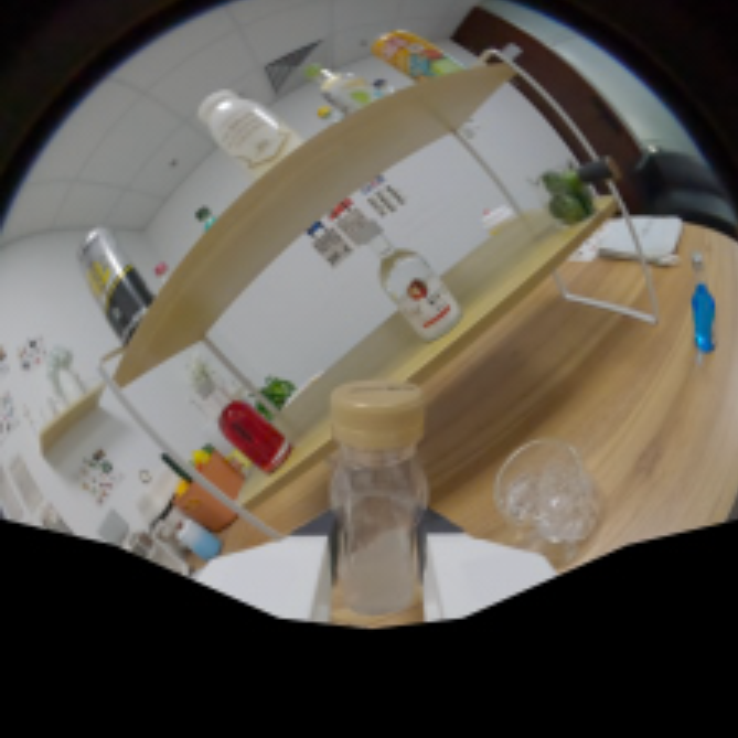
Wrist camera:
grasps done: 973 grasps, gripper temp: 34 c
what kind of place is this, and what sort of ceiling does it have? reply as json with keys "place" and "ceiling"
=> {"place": "indoor room", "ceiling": "white panels"}
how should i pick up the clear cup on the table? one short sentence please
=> grip it gently around the sides and keep it upright so nothing spills out.
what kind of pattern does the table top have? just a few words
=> streaky wood grain
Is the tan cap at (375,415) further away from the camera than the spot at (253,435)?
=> no
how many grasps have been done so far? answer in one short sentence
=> 973 grasps have been done so far.
